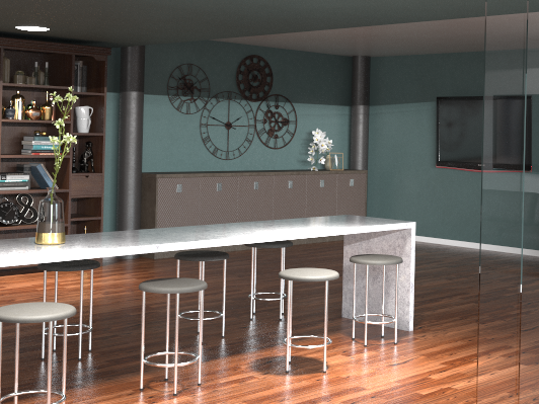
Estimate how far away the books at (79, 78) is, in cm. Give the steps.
Edge pixels: (80, 59), (78, 92)
Real size ≈ 29.7 cm
Apparent size = √((80 − 78)² + (92 − 59)²) = 33 px
Focal length ≈ 900 px
Distance = focal length × real size ÷ apparent size = 900 × 29.7 ÷ 33 = 810.0 cm
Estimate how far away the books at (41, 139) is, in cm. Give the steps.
Edge pixels: (22, 139), (55, 139)
Real size ≈ 28.9 cm
Apparent size = 55 − 22 = 33 px
Distance = focal length × real size ÷ apparent size = 900 × 28.9 ÷ 33 = 788.2 cm
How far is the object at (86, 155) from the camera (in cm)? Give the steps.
Edge pixels: (86, 141), (86, 173)
Real size ≈ 29.2 cm
Apparent size = 173 − 141 = 32 px
Distance = focal length × real size ÷ apparent size = 900 × 29.2 ÷ 32 = 821.2 cm
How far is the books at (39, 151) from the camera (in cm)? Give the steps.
Edge pixels: (20, 151), (53, 152)
Real size ≈ 28.7 cm
Apparent size = √((53 − 20)² + (152 − 151)²) = 33 px
Distance = focal length × real size ÷ apparent size = 900 × 28.7 ÷ 33 = 782.7 cm
